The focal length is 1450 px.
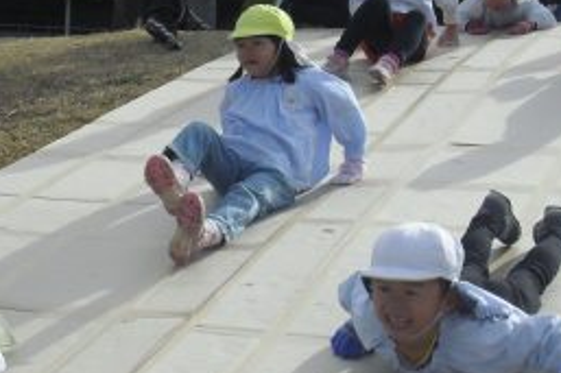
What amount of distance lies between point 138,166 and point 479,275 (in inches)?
106

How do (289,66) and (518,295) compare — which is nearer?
(518,295)

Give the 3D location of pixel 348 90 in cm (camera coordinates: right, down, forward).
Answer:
(30, -42, 635)

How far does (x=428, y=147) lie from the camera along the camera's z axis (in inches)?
273

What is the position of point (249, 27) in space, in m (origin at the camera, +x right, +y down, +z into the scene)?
(-0.13, -0.70, 6.35)

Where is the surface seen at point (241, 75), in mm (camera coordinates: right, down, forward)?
(-177, -501, 6517)

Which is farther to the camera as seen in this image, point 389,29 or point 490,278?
point 389,29

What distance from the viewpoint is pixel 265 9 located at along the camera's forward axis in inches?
252

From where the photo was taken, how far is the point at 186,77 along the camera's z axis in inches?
352

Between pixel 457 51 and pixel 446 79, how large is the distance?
2.70 ft

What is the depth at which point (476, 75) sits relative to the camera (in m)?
8.40

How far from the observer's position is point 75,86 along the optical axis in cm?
883

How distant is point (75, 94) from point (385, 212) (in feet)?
10.4

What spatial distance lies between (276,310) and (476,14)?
5.09 m

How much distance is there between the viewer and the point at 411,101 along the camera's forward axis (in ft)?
25.9

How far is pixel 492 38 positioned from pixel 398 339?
5.63 meters

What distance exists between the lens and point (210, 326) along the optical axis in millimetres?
4914

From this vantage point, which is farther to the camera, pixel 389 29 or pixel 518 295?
pixel 389 29

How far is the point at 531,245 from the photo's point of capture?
545 centimetres

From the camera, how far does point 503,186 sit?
6202 millimetres

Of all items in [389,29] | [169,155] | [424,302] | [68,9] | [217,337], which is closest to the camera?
[424,302]

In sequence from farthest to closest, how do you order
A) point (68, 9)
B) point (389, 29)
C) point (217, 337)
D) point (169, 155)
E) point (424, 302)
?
point (68, 9) → point (389, 29) → point (169, 155) → point (217, 337) → point (424, 302)

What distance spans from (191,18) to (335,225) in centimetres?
608
